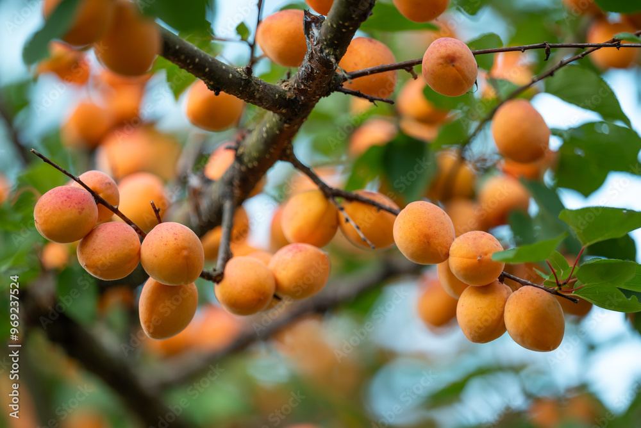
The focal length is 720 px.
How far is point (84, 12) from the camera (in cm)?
34.1
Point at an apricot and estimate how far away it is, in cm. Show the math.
Location: (424, 233)
Endpoints: (408, 204), (440, 262)
Span in pixels = √((440 − 408)² + (262 − 204)²) = 66 px
Actual span ≈ 4.1 cm
Depth = focal length × actual span / span in pixels = 720 × 4.1 / 66 = 44.7 cm
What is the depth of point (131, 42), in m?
0.359
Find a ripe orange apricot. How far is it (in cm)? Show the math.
Location: (534, 319)
Endpoints: (515, 291), (554, 348)
Span in pixels = √((554 − 515)² + (348 − 291)²) = 69 px
Actual span ≈ 4.1 cm
Depth = focal length × actual span / span in pixels = 720 × 4.1 / 69 = 42.8 cm
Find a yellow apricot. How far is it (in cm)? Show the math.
Location: (520, 131)
Endpoints: (504, 102), (535, 159)
Span in pixels = √((535 − 504)² + (159 − 102)²) = 65 px
Actual span ≈ 4.9 cm
Depth = focal length × actual span / span in pixels = 720 × 4.9 / 65 = 54.3 cm
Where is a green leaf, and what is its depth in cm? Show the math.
Location: (586, 91)
Endpoints: (554, 75), (629, 120)
Span in pixels = √((629 − 554)² + (120 − 75)²) = 87 px
Actual span ≈ 6.9 cm
Depth = focal length × actual span / span in pixels = 720 × 6.9 / 87 = 57.1 cm
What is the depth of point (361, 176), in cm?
63.4
